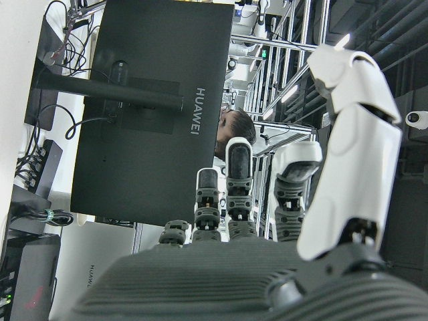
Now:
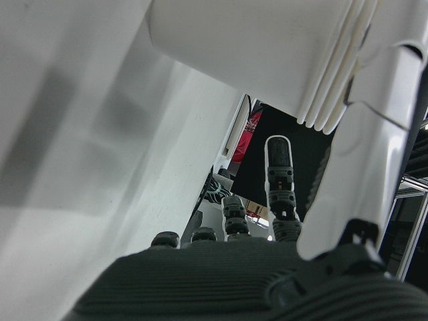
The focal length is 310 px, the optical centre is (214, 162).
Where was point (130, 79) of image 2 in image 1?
out of view
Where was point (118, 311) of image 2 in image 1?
on the gripper
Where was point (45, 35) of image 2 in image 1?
out of view
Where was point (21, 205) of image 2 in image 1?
out of view
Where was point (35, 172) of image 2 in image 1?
out of view
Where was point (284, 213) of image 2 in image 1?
moved
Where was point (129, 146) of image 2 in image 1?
out of view
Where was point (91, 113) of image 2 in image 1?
out of view
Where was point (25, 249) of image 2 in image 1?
out of view
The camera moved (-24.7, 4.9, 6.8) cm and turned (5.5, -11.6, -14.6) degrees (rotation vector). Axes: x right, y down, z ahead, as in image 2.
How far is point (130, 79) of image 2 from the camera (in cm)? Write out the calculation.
In image 1: out of view, so can't triangulate
Depth ~ 19.4 cm
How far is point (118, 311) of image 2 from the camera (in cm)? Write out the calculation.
In image 1: it moves with the camera, so can't triangulate
Depth ~ 8.3 cm
